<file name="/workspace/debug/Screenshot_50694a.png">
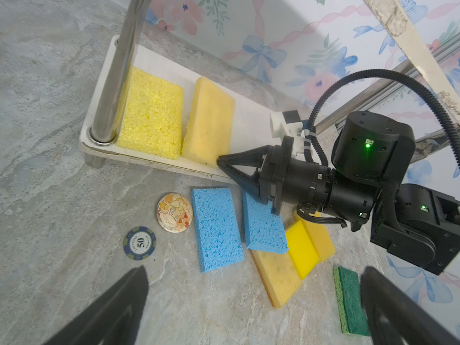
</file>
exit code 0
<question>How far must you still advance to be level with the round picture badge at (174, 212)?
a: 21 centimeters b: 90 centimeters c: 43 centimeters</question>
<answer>a: 21 centimeters</answer>
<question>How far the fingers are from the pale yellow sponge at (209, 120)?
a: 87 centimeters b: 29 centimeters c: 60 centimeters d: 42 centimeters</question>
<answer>b: 29 centimeters</answer>
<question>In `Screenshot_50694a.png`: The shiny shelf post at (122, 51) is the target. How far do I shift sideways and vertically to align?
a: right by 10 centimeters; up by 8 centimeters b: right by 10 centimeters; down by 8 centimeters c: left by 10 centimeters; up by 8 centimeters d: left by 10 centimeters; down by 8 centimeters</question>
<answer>c: left by 10 centimeters; up by 8 centimeters</answer>
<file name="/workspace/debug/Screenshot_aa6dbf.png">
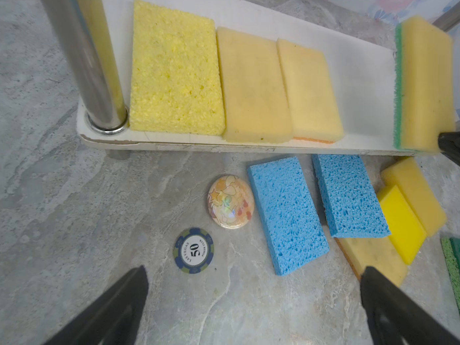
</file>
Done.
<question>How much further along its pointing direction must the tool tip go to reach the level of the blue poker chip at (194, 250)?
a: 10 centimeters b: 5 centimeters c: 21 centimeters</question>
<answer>a: 10 centimeters</answer>
